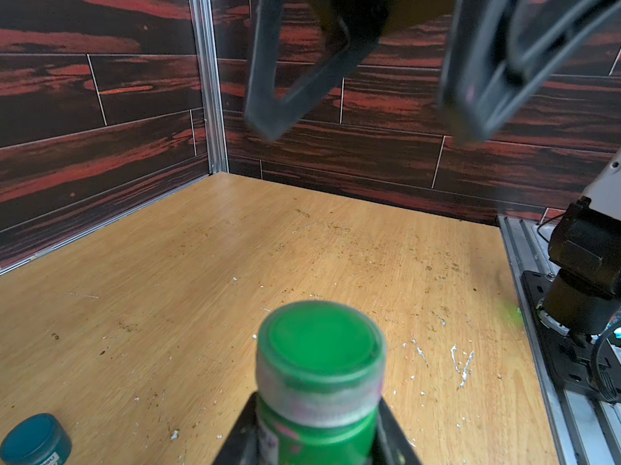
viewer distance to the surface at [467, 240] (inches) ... 21.5
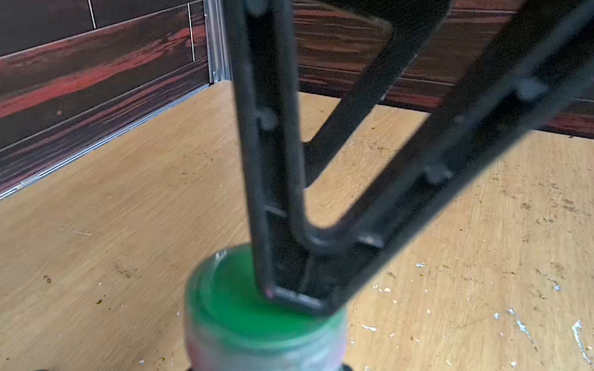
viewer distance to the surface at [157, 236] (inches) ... 15.9
